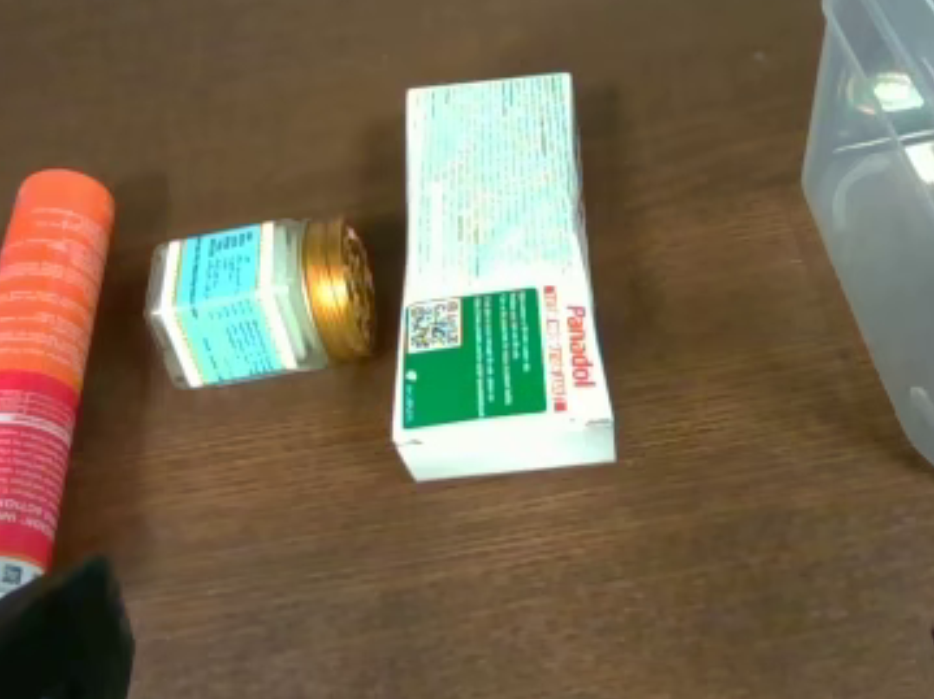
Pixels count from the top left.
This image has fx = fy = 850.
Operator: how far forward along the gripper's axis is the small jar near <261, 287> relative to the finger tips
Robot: around 12.1 cm
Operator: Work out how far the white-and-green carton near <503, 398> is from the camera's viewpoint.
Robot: around 19.8 cm
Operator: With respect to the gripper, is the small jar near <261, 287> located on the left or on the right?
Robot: left
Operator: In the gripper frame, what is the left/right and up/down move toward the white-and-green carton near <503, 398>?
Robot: left 0.9 cm, down 3.6 cm
